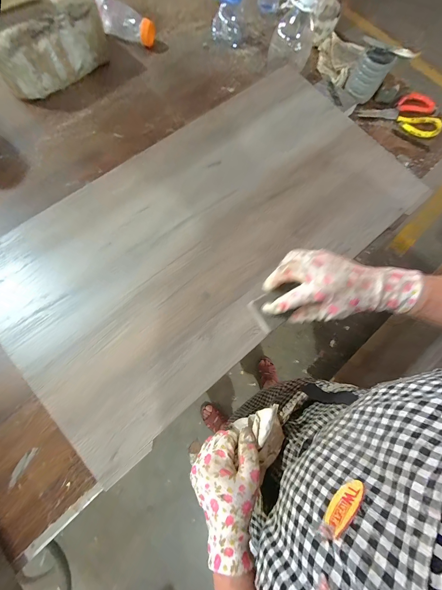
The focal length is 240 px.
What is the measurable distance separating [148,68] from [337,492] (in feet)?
2.71

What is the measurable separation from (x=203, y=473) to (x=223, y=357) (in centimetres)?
14.7

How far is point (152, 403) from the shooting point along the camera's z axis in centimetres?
29.5

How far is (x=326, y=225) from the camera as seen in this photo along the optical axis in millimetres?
439

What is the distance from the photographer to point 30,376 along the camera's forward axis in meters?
0.28

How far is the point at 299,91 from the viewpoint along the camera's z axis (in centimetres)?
52.1

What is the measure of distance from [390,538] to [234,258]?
1.102 ft

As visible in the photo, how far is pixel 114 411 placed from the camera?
28.3cm

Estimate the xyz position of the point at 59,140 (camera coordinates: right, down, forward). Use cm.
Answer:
(-33.6, -30.7, 51.0)

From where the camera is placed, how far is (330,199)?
45.8cm

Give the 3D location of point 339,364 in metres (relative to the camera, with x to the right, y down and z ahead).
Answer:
(0.612, 0.387, 1.239)

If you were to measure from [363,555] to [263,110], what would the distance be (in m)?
0.61

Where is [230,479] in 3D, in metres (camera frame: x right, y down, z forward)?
(0.010, 0.215, 0.245)

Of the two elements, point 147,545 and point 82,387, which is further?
point 147,545

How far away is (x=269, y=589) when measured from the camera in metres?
0.15

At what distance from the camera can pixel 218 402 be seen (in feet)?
3.59

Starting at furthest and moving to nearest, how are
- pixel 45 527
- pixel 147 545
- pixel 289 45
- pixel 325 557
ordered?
pixel 147 545 > pixel 289 45 > pixel 45 527 > pixel 325 557

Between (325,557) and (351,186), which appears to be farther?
(351,186)

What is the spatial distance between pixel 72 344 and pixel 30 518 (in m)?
0.26

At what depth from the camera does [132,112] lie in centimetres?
54.8

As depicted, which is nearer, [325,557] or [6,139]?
[325,557]

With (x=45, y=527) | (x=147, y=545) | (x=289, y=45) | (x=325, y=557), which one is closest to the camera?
(x=325, y=557)

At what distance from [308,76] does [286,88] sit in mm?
218
